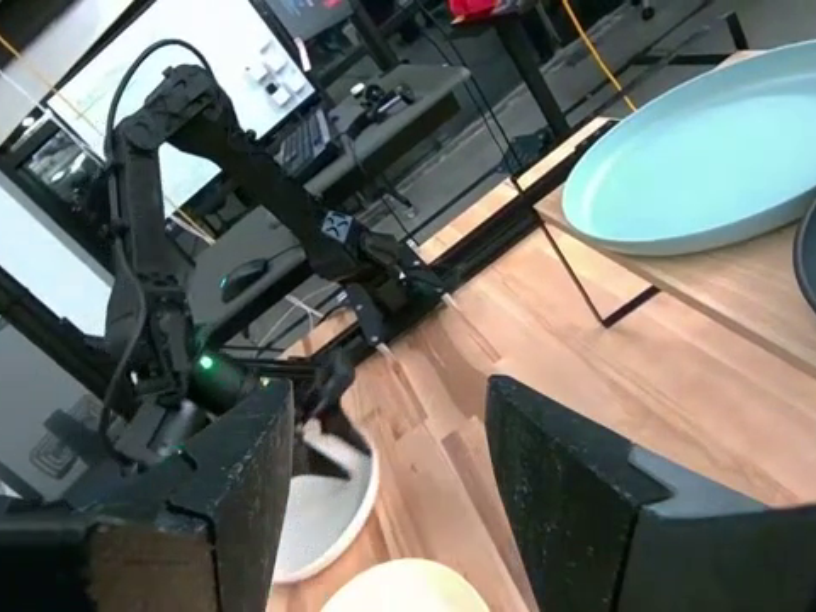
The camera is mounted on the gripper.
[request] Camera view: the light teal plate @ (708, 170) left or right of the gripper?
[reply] right
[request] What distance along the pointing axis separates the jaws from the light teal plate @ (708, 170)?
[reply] 270 millimetres
